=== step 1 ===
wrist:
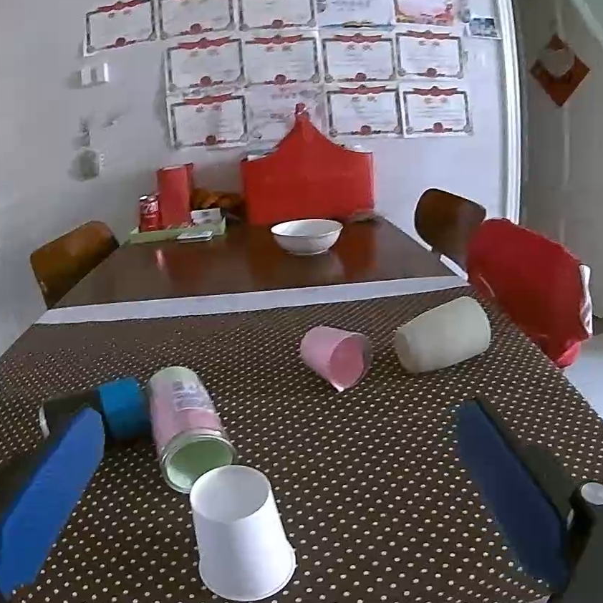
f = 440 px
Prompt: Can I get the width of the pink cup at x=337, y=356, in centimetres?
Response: 8.8 cm

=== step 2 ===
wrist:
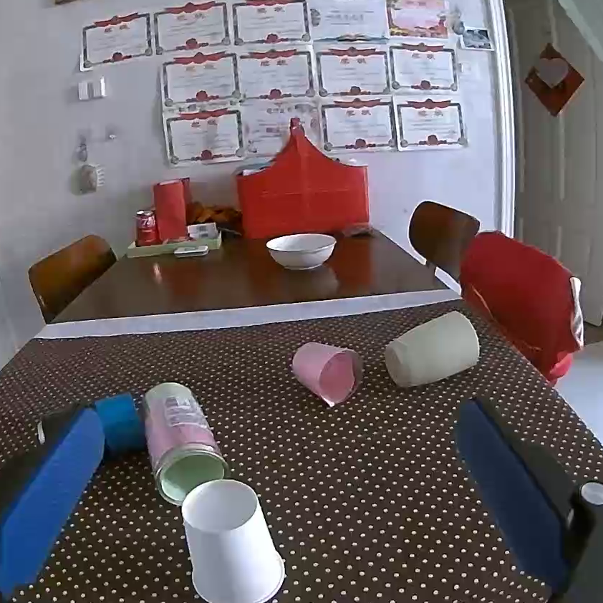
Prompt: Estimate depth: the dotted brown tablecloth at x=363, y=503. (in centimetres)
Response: 36.3 cm

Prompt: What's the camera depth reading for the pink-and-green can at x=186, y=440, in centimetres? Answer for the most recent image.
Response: 37.6 cm

